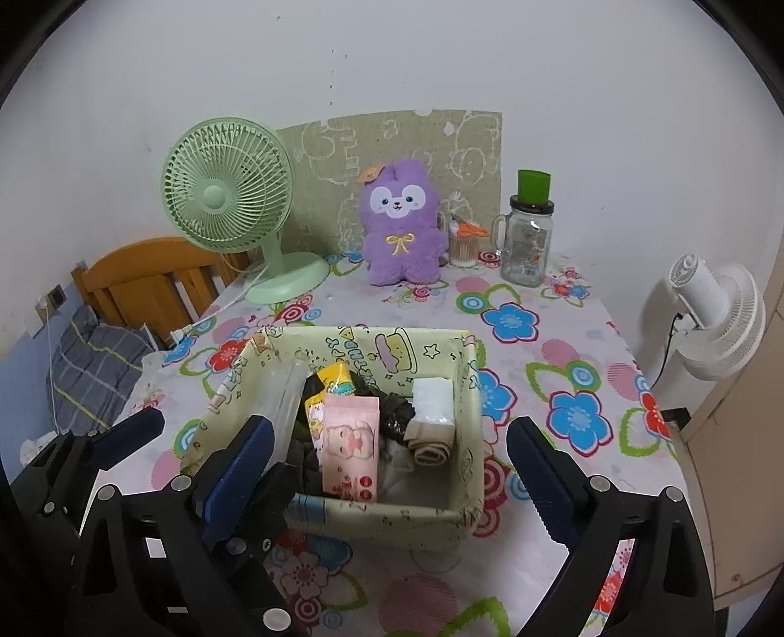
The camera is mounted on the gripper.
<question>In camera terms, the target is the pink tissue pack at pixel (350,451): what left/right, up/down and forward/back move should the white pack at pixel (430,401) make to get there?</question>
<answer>left by 5.9 cm / down by 2.6 cm / back by 3.9 cm</answer>
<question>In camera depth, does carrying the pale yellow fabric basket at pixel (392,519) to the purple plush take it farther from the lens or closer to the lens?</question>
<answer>farther</answer>
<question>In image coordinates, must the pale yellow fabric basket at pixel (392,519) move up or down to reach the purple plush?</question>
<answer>up</answer>
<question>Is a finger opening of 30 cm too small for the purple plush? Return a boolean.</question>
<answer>false</answer>
